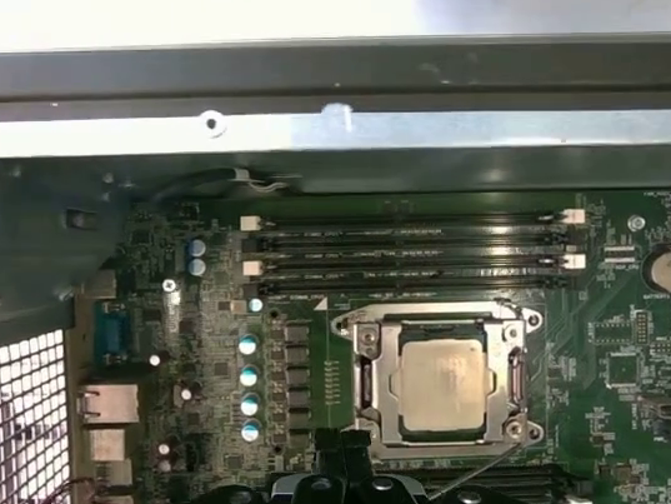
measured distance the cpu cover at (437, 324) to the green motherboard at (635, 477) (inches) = 5.0
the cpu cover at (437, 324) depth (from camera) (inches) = 9.4
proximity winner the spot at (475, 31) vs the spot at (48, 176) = spot at (48, 176)
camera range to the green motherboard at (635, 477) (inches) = 9.9
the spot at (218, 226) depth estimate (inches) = 9.3
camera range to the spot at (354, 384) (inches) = 9.4
